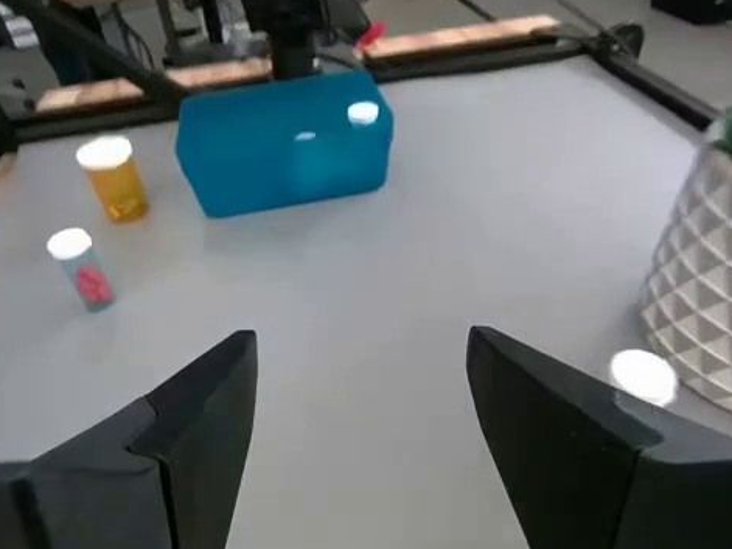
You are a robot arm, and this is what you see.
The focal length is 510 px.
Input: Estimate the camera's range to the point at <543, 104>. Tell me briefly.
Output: Looks like 556 mm.
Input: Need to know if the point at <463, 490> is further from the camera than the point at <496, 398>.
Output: yes
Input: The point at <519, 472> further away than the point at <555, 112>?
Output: no
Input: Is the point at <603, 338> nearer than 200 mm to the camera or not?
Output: no
